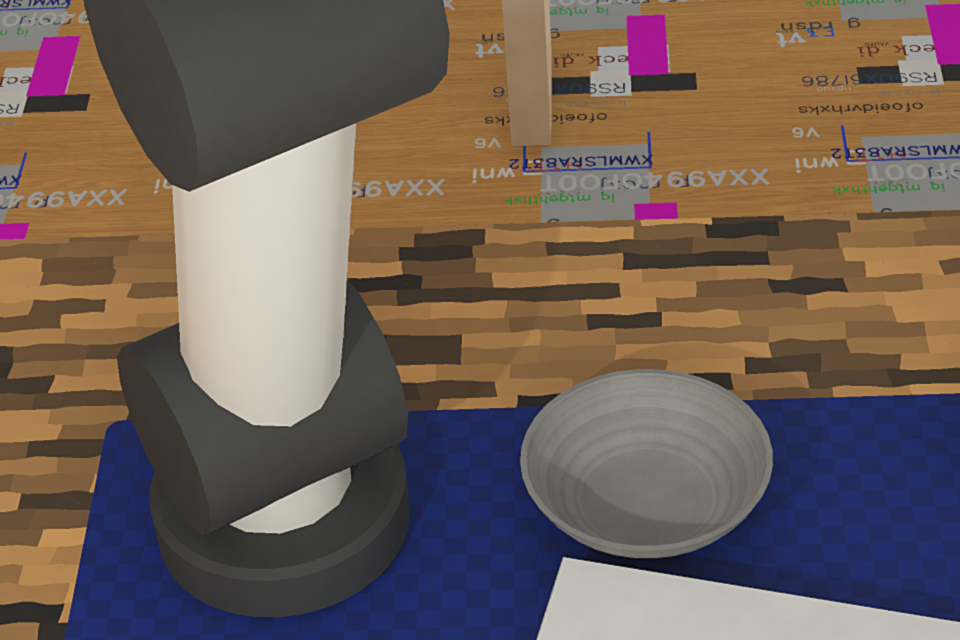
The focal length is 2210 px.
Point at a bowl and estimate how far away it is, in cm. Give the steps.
Pixel: (646, 462)
Edges: (520, 463), (772, 463)
Apparent size = 772 − 520 = 252 px
Physical size ≈ 12.5 cm
Depth = focal length × physical size / apparent size = 2210 × 12.5 / 252 = 109.6 cm
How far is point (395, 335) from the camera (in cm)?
122.6
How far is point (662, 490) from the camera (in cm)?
112.1
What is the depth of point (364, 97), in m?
0.827
